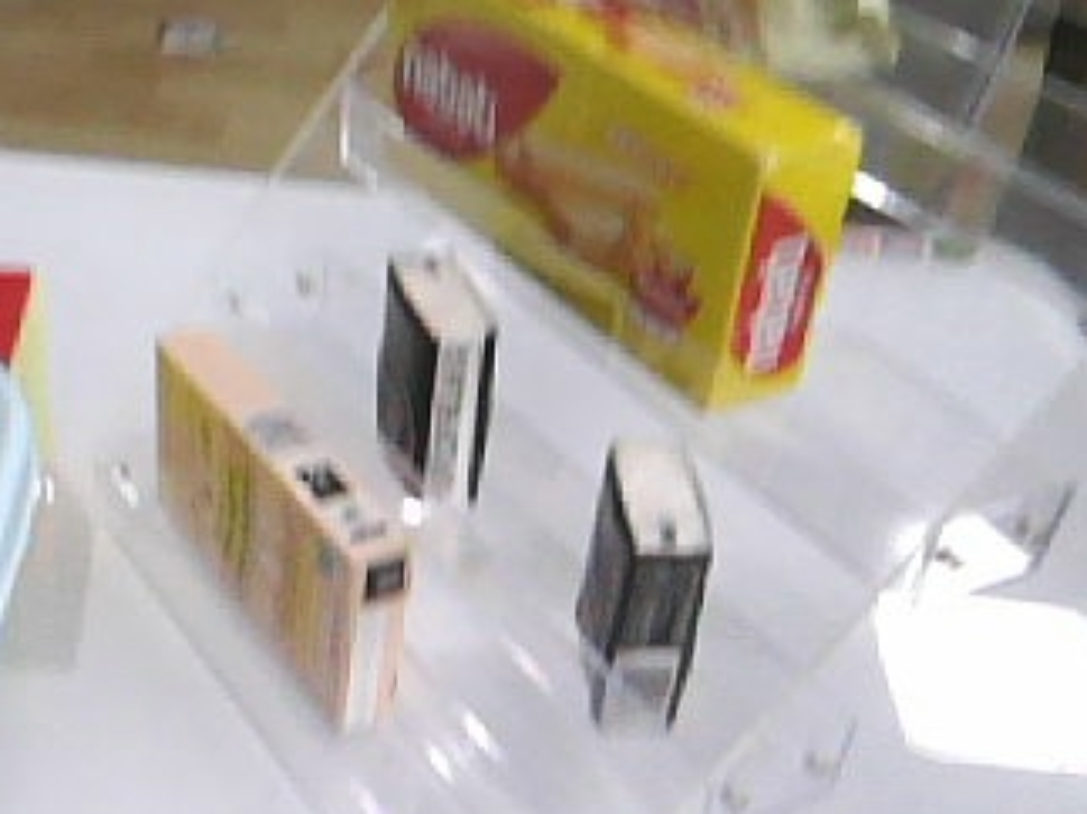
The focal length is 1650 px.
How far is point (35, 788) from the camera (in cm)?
56.3
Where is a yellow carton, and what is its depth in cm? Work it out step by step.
Pixel: (644, 169)
Opposite edges: (537, 269), (673, 25)
Apparent span = sqrt((673 - 537)^2 + (269 - 25)^2) = 279 px
Real span ≈ 8.6 cm
Distance = focal length * real span / apparent span = 1650 * 8.6 / 279 = 50.9 cm
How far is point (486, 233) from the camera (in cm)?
57.2
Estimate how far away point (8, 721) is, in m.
0.586
